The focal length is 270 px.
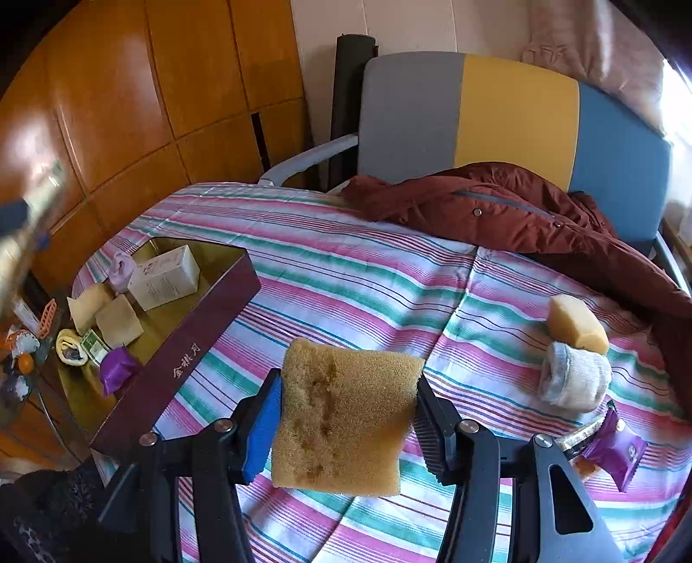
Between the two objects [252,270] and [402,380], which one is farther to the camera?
[252,270]

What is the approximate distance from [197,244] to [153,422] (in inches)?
9.33

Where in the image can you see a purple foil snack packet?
(619,451)

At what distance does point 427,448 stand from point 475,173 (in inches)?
16.34

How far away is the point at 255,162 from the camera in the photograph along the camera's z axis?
1070 mm

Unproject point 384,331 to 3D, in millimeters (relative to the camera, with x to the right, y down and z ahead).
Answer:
(39, 27, 254)

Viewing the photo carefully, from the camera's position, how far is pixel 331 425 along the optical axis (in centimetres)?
9.9

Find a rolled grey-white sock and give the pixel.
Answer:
(575,381)

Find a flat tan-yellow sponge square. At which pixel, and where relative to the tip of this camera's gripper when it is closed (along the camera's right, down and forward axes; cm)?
(346, 412), offset (0.0, 0.7, -3.0)

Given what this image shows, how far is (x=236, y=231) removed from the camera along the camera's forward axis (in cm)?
41.5

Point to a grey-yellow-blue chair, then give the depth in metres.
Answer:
(476, 117), 0.576 metres

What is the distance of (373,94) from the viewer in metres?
0.73

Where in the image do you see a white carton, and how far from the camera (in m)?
(164, 277), 0.283 m

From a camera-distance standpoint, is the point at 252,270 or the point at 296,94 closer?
the point at 252,270

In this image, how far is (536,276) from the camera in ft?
0.90

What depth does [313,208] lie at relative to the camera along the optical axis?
427 mm

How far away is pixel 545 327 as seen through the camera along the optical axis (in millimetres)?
221

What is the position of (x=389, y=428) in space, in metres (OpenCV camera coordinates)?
(0.017, 0.050, 0.096)

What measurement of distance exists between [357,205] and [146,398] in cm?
35.8

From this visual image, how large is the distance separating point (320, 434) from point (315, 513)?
3.99 inches

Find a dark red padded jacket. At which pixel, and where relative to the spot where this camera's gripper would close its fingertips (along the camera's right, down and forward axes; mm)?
[498, 208], offset (190, -154, 147)

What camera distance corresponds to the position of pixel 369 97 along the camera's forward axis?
744mm

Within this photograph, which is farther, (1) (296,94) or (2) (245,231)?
(1) (296,94)
